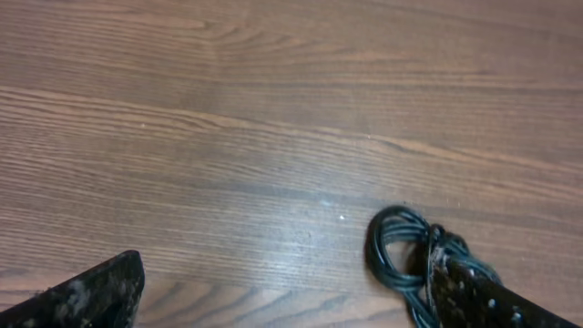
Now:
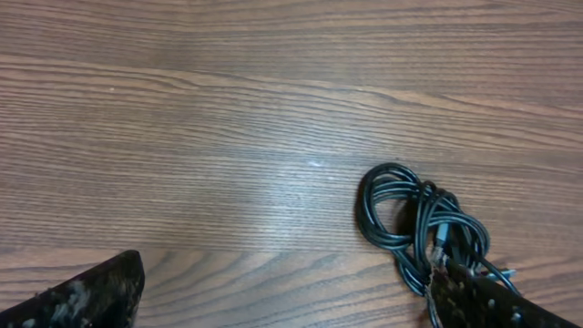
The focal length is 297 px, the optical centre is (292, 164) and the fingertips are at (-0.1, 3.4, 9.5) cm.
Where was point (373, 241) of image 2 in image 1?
[384, 282]
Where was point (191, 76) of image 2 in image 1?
[215, 118]
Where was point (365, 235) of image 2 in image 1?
[376, 275]
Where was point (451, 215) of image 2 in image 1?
[461, 259]
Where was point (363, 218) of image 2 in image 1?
[373, 257]
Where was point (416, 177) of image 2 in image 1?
[424, 220]
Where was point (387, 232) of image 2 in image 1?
[398, 273]
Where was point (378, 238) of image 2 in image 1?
[389, 278]
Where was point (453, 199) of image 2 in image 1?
[462, 242]
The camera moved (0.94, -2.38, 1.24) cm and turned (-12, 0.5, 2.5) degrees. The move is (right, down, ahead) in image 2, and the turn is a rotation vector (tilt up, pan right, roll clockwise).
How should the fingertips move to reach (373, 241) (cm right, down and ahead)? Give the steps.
In image 1: (384, 282)
Lens distortion: small
Corrected for the turn = (384, 282) rotated by (12, -0.5, -2.5) degrees = (380, 211)
Parallax in y = 211 - 241 = -30 px
Pixels from centre = 211 - 164 = 47 px
Depth = (focal length * move down - pixels from centre * move ahead) / parallax = (297 * (-2.38) - 47 * 1.24) / (-30) = (-706.86 - 58.28) / (-30) = -765.14 / (-30) = 25.5 cm
Right of the camera = (x - centre x) * depth / focal length = (373 - 292) * 25.5 / 297 = 7.0 cm
Down from the camera = (y - centre y) * depth / focal length = (241 - 164) * 25.5 / 297 = 6.6 cm
From the fingertips = (right, down, depth) - fingertips = (7.0, 6.6, 25.5) - (-0.1, 3.4, 9.5) = (7.1, 3.2, 16.0) cm
Between the fingers? no
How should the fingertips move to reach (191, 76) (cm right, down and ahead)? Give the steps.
In image 1: (215, 118)
Lens distortion: small
Corrected for the turn = (215, 118) rotated by (12, -0.5, -2.5) degrees = (204, 55)
Parallax in y = 55 - 76 = -21 px
Pixels from centre = 55 - 164 = -109 px
Depth = (focal length * move down - pixels from centre * move ahead) / parallax = (297 * (-2.38) - (-109) * 1.24) / (-21) = (-706.86 - (-135.16)) / (-21) = -571.7 / (-21) = 27.2 cm
Right of the camera = (x - centre x) * depth / focal length = (191 - 292) * 27.2 / 297 = -9.2 cm
Down from the camera = (y - centre y) * depth / focal length = (76 - 164) * 27.2 / 297 = -8.1 cm
From the fingertips = (right, down, depth) - fingertips = (-9.2, -8.1, 27.2) - (-0.1, 3.4, 9.5) = (-9.1, -11.5, 17.7) cm
Between the fingers? no
